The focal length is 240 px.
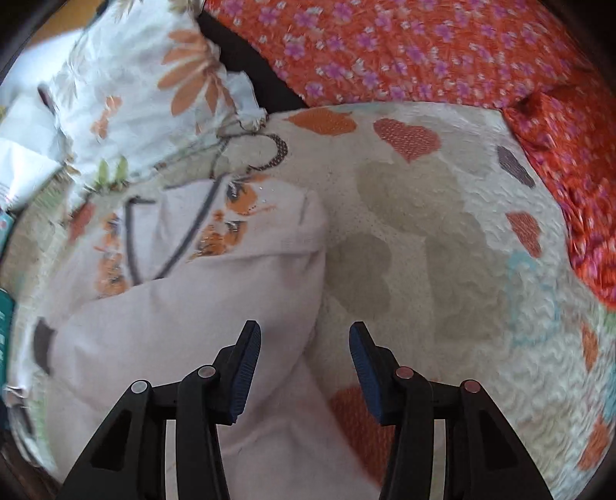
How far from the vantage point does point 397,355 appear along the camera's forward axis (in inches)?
5.99

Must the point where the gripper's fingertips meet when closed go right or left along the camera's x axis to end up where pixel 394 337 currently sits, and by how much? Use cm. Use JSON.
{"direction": "right", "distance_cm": 6.5}

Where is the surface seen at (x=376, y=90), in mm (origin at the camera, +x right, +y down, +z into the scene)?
(123, -297, 309)

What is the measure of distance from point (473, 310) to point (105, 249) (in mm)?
422

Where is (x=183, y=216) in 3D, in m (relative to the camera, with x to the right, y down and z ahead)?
(-0.129, -0.051, 0.227)

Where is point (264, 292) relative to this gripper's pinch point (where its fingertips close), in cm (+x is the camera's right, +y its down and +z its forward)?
(-2.9, -1.7, 3.3)

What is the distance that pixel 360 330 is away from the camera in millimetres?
106

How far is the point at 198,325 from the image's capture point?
0.524 feet

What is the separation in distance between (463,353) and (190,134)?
411 millimetres

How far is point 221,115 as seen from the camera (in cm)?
28.2

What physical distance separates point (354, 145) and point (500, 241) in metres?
0.19

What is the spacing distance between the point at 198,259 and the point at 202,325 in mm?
57

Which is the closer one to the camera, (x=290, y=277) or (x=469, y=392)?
(x=469, y=392)

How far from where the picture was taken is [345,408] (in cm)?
13.6

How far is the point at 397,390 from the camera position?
70 millimetres

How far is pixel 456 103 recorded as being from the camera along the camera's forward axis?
289mm

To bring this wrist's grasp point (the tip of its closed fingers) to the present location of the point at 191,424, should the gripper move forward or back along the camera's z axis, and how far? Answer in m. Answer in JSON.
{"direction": "back", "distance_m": 0.079}

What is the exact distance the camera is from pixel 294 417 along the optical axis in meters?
0.13

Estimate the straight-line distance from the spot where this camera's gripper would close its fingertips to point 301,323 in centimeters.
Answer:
3.0

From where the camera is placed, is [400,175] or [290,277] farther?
[400,175]

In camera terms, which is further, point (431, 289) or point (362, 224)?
point (362, 224)

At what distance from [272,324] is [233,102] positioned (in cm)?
32.2

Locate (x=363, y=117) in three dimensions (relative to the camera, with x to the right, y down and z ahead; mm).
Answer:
(83, -206, 278)

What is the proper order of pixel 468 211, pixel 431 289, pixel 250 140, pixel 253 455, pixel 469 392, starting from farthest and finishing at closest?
pixel 250 140
pixel 468 211
pixel 431 289
pixel 253 455
pixel 469 392

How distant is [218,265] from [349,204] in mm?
127

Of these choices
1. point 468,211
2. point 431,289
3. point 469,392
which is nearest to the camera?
point 469,392
